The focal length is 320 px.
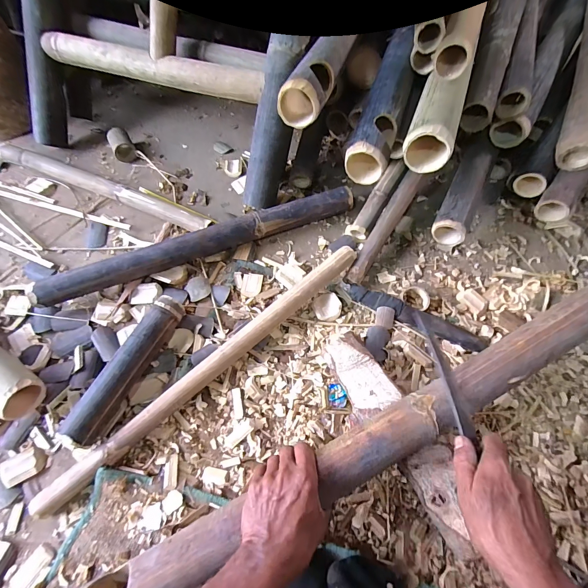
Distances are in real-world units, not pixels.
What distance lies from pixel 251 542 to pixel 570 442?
0.49 m

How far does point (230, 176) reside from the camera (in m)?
0.79

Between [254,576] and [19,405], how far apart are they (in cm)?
45.6

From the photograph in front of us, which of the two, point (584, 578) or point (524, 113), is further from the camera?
point (524, 113)

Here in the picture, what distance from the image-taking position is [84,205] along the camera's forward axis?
768mm

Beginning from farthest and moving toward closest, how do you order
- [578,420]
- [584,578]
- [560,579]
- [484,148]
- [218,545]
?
[484,148] → [578,420] → [584,578] → [218,545] → [560,579]

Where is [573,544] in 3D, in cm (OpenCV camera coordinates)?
(38.4, 34.5, 43.7)

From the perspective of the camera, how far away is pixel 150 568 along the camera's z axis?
371mm

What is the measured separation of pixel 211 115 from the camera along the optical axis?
0.91m

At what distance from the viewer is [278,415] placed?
0.54 m

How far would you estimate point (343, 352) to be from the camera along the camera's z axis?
0.51 metres

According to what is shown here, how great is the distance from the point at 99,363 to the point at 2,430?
17.5 cm

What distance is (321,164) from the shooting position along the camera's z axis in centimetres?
81.0

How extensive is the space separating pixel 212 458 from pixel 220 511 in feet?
0.37

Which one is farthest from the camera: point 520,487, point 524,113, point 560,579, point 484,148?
point 484,148

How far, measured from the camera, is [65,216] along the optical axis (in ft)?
2.42

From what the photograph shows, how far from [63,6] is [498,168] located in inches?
42.50

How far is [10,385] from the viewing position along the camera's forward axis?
19.03 inches

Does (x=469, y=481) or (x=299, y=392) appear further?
(x=299, y=392)

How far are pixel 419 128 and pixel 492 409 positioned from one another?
1.495ft

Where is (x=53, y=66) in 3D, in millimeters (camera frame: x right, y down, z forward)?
(-570, -539, 755)

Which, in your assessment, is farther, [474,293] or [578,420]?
[474,293]

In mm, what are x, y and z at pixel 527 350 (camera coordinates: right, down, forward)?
(327, 79, 445)
